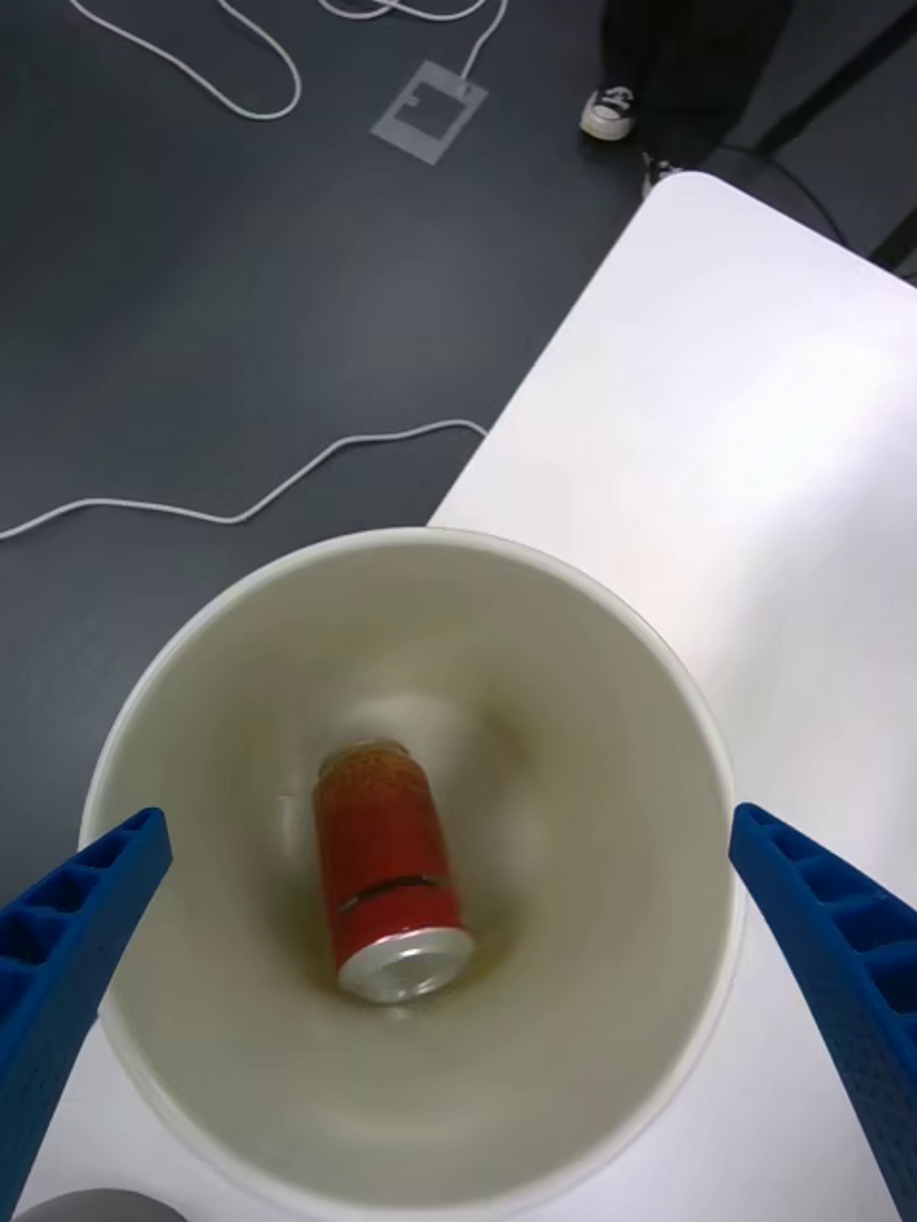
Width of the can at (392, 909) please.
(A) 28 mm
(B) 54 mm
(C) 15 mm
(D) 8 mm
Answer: (B)
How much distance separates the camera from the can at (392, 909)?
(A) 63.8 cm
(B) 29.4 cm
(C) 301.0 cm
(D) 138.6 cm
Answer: (B)
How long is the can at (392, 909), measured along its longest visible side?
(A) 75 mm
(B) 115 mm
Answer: (B)
